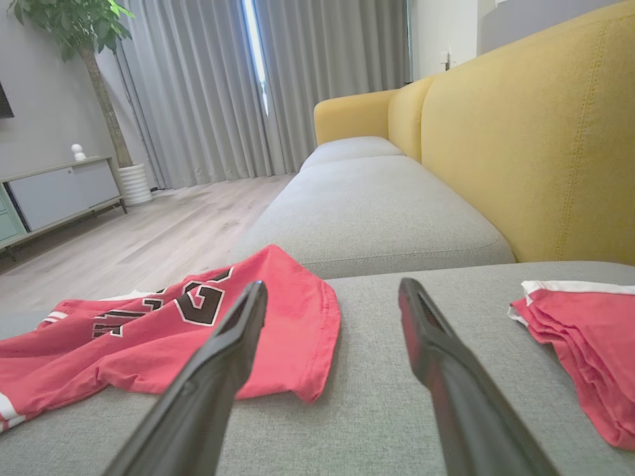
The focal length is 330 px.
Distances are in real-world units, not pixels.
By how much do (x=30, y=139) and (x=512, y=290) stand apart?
3.248 metres

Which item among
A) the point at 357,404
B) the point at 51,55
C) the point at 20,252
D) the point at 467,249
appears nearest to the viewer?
the point at 357,404

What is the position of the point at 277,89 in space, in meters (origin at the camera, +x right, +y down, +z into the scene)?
(-0.403, -1.499, 3.442)

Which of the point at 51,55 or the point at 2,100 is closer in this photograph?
the point at 2,100

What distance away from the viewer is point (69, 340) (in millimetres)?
316

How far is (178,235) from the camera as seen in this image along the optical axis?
6.741ft

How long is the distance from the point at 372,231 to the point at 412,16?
3076 mm

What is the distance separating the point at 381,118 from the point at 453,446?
9.041 feet

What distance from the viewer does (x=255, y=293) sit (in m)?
0.099

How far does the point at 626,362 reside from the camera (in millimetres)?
183

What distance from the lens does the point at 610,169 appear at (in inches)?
17.38

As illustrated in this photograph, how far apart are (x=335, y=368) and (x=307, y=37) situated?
362.8cm

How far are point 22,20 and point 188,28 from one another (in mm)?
1335

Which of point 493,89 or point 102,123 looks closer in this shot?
point 493,89

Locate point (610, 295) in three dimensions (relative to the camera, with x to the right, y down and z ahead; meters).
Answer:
(0.245, 0.047, 0.255)

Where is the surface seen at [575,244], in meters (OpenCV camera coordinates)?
(0.404, 0.010, 0.492)

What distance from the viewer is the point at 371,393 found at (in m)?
0.228

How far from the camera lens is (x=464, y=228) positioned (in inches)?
23.89

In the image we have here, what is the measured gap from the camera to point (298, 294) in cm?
33.3

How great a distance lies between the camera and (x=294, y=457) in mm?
190

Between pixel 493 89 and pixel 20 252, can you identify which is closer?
pixel 493 89

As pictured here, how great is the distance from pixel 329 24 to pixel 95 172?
2.455 meters

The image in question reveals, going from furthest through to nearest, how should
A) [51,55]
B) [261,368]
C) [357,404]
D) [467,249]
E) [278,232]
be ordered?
1. [51,55]
2. [278,232]
3. [467,249]
4. [261,368]
5. [357,404]
